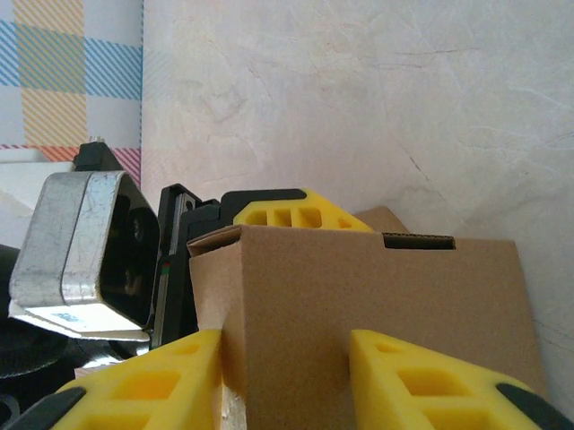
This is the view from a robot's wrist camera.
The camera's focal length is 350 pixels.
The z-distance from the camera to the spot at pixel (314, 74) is 25.3 cm.
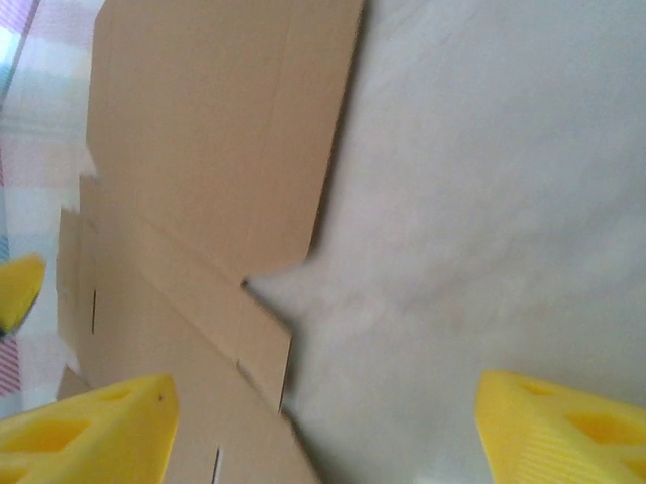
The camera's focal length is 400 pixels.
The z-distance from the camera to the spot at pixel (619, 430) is 6.9 cm.
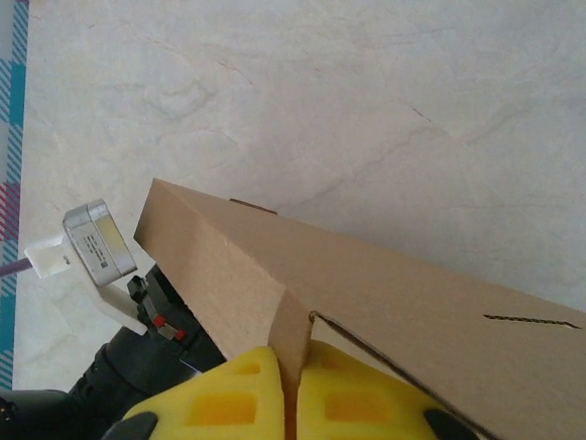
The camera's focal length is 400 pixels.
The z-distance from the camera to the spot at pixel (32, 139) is 51.2 cm.
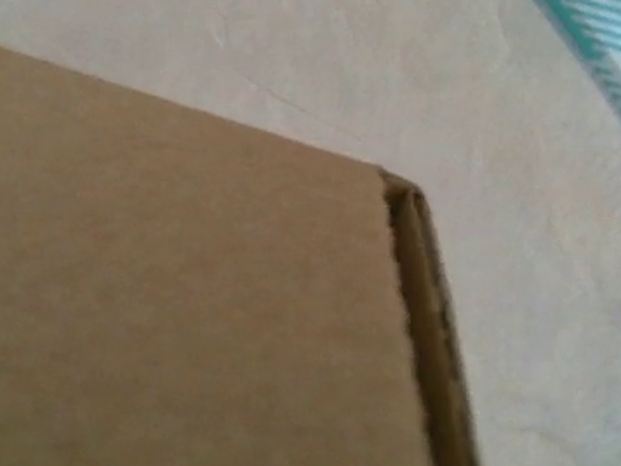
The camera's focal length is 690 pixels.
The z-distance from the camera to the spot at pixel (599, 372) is 42.9 cm.
